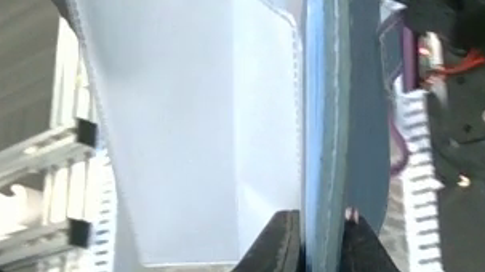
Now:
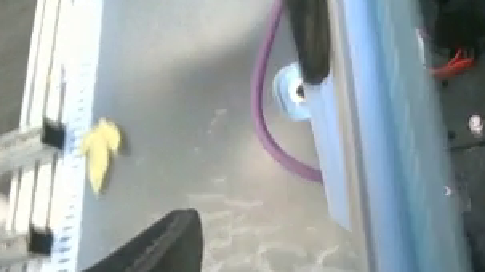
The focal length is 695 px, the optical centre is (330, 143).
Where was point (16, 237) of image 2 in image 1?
[55, 231]
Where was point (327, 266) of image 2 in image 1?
hidden
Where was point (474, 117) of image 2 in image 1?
out of view
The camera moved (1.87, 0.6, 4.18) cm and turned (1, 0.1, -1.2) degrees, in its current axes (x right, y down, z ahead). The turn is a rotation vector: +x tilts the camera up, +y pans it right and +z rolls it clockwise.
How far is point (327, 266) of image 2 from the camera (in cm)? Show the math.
In image 1: hidden, so can't triangulate
Depth by eye ≈ 51.5 cm
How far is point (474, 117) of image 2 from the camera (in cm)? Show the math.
In image 1: out of view, so can't triangulate
Depth by eye ≈ 48.1 cm
